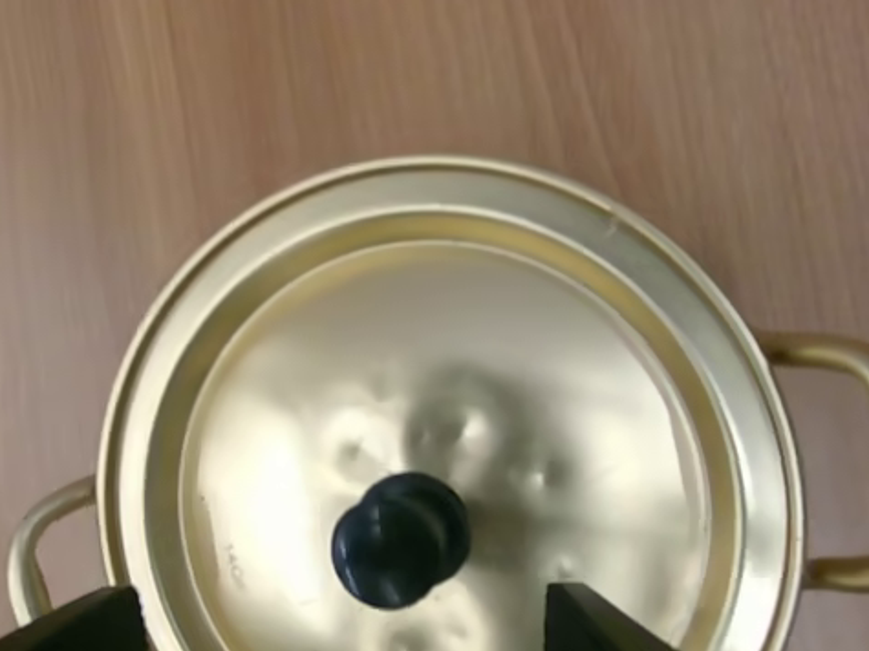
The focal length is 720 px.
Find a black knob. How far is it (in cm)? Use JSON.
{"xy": [401, 540], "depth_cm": 14.3}
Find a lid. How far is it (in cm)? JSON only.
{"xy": [471, 331], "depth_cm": 17.0}
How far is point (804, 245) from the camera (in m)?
0.213
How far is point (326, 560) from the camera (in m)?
0.180
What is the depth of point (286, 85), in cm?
24.8
